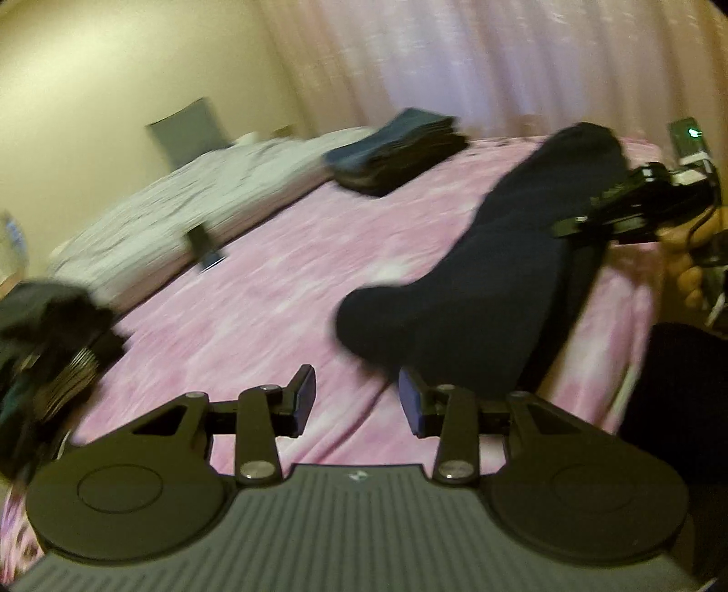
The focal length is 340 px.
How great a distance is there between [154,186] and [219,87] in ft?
2.71

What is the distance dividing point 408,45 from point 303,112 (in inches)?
40.37

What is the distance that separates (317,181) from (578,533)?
1055 millimetres

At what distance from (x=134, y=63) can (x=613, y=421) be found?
233.8 cm

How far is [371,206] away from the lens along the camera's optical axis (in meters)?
0.73

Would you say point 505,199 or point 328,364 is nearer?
point 328,364

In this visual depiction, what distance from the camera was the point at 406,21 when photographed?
3.790 feet

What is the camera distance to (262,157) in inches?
50.36

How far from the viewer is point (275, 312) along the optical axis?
0.49 metres

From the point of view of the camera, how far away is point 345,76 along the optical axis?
1.63 m

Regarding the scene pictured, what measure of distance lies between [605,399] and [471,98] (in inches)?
55.31

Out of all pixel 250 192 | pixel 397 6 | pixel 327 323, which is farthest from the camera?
pixel 397 6

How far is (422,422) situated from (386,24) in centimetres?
174.3

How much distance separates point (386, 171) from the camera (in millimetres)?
737

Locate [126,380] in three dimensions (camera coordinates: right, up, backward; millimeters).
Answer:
(-412, -154, -479)

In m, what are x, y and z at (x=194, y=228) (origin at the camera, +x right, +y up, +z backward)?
(-0.446, 0.174, -0.828)

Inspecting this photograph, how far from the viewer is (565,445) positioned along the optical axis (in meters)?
0.06

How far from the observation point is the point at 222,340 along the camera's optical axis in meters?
0.48

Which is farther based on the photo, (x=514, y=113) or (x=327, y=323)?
(x=514, y=113)

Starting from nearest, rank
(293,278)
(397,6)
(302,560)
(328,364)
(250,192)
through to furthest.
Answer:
1. (302,560)
2. (328,364)
3. (293,278)
4. (250,192)
5. (397,6)

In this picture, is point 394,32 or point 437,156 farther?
point 394,32

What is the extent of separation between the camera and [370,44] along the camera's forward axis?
1379 mm

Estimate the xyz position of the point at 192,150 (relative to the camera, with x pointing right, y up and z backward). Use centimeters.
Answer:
(-93.6, 79.4, -160.7)
